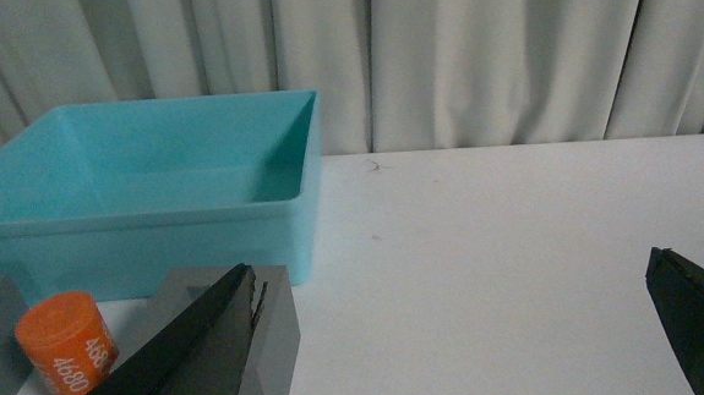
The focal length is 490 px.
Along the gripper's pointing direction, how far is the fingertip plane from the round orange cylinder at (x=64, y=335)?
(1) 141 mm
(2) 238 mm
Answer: (1)
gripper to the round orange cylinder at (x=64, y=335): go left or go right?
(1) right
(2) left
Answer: (2)
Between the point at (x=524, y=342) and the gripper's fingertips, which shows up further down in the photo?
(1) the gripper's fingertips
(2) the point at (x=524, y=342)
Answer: (2)
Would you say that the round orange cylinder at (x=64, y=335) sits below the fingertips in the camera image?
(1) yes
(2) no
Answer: (1)
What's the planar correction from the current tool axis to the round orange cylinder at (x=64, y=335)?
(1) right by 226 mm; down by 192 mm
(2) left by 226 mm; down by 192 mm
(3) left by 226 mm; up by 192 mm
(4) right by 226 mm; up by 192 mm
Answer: (2)
